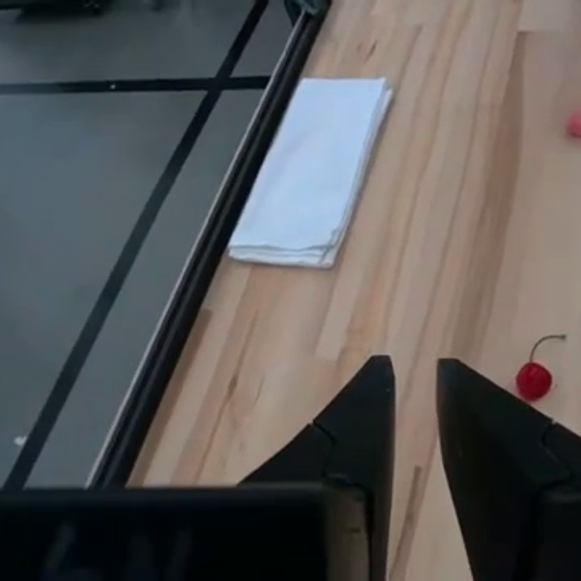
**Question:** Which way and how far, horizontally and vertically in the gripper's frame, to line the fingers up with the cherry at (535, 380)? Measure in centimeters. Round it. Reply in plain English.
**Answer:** Go 11 cm right and 13 cm down.

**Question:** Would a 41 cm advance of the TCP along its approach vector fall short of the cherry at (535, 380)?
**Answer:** no

